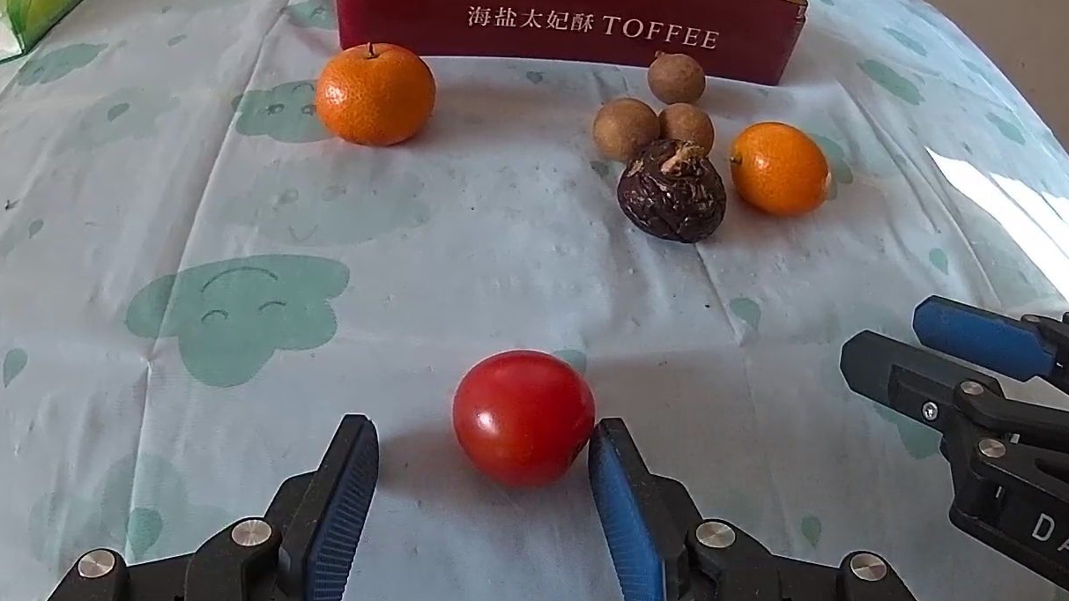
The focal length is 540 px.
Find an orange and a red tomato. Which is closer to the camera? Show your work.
Orange: pixel (780, 169), depth ≈ 16.6 cm
Red tomato: pixel (523, 417), depth ≈ 10.8 cm
Compare the depths: 10.8 < 16.6
Answer: red tomato
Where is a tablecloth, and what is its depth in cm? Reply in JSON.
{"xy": [36, 238], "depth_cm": 15.5}
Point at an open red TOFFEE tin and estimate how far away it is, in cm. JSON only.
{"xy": [566, 21], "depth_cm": 21.9}
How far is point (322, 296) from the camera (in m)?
0.150
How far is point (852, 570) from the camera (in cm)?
6.0
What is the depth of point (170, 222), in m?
0.163
